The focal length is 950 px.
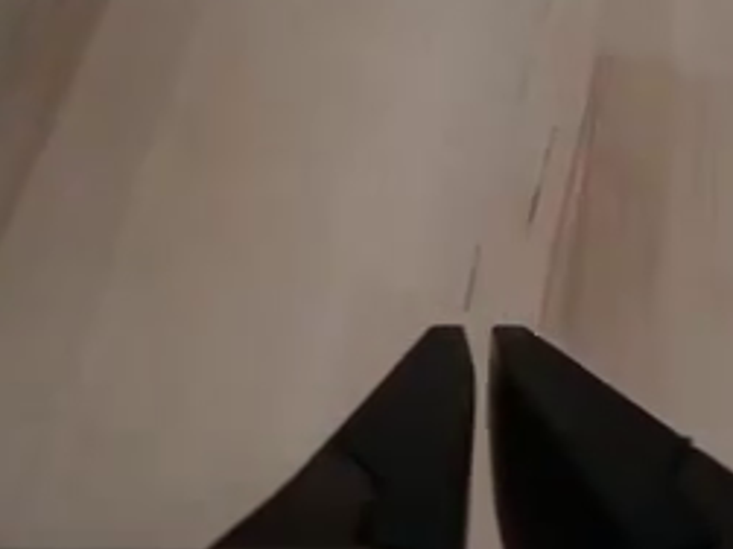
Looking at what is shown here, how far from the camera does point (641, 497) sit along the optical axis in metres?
0.07

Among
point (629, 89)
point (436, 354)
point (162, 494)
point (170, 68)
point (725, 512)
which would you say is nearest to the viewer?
point (725, 512)

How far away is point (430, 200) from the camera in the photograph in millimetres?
203

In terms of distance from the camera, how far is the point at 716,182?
0.718 ft

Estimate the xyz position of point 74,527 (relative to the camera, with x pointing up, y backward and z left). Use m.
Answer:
(-0.045, -0.172, 0.052)

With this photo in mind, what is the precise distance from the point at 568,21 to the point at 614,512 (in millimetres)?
179

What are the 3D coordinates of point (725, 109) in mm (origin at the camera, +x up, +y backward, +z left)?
(40, -225, -88)

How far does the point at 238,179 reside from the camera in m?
0.20

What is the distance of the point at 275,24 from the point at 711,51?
4.25 inches

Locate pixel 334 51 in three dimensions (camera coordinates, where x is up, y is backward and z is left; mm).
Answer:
(50, -209, 7)

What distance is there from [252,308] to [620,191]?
0.09m

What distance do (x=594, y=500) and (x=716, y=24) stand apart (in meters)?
0.20

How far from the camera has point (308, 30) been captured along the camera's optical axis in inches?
8.22

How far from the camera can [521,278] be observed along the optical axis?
20.2 cm

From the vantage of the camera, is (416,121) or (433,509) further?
(416,121)

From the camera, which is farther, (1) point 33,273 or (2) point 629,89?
(2) point 629,89

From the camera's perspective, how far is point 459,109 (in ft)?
0.69

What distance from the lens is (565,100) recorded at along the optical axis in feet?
0.71

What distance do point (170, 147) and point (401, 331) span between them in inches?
2.38

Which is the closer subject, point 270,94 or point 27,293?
point 27,293

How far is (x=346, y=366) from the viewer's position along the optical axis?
0.19 meters

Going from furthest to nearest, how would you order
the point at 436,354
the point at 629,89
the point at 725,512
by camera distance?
the point at 629,89 > the point at 436,354 > the point at 725,512

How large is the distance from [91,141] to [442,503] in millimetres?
146
